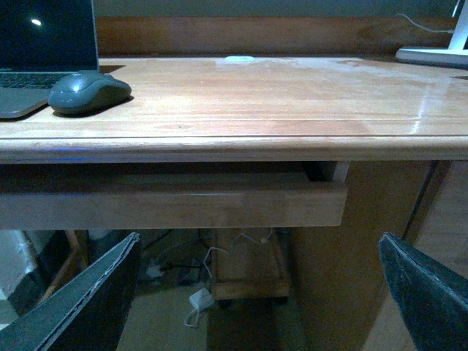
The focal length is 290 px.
Q: Find the depth of the dark grey mouse @ (x=88, y=91). Answer in a sentence.
A: Judging by eye, the dark grey mouse @ (x=88, y=91) is 31.2 cm from the camera.
Q: Looking at this picture, how long is the dark grey mouse @ (x=88, y=91)? Answer in a sentence.
A: The object referred to as the dark grey mouse @ (x=88, y=91) is roughly 9.2 cm long.
Q: What's the distance between the dark grey mouse @ (x=88, y=91) and the desk @ (x=241, y=206)? Answer in a sentence.
A: A string stretched from the dark grey mouse @ (x=88, y=91) to the desk @ (x=241, y=206) would measure 20.6 cm.
